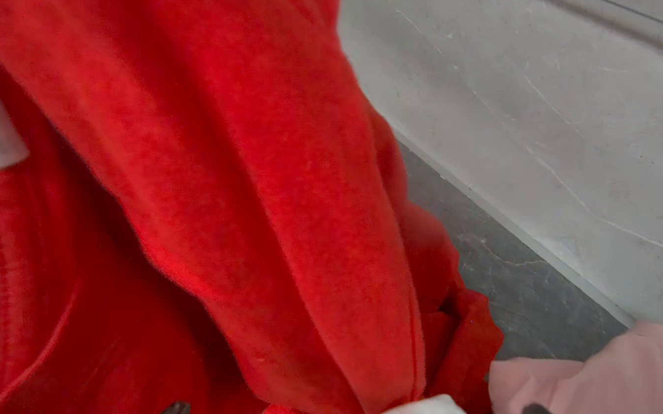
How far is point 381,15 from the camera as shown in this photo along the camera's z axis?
1.634 feet

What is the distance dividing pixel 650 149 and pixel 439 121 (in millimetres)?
243

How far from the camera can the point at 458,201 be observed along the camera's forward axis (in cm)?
42.7

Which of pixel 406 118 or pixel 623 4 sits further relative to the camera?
pixel 406 118

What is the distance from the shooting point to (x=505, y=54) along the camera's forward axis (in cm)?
37.1

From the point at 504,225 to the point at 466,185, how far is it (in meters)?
0.079

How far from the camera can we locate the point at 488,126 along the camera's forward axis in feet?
1.371

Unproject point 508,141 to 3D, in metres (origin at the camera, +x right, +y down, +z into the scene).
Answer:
(0.221, -0.075, 0.400)

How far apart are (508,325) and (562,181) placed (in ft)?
0.565

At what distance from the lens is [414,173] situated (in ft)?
1.502

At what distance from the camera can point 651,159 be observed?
29.1 centimetres

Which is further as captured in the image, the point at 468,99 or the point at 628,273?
the point at 468,99

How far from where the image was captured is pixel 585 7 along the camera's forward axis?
0.981ft

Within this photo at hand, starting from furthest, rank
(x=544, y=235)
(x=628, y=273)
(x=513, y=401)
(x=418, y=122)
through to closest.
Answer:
(x=418, y=122), (x=544, y=235), (x=628, y=273), (x=513, y=401)

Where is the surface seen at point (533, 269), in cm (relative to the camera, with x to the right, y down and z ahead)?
(23.4, 6.8, 36.2)

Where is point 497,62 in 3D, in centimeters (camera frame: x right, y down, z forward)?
(19.4, -15.7, 38.2)

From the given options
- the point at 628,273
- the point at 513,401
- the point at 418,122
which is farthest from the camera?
the point at 418,122

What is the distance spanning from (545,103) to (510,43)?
0.245 ft

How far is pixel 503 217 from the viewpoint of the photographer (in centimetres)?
41.6

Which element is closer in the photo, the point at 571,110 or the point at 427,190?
the point at 571,110

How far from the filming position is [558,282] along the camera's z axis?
352mm

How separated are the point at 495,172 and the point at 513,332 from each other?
0.203 metres

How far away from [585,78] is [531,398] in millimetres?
289
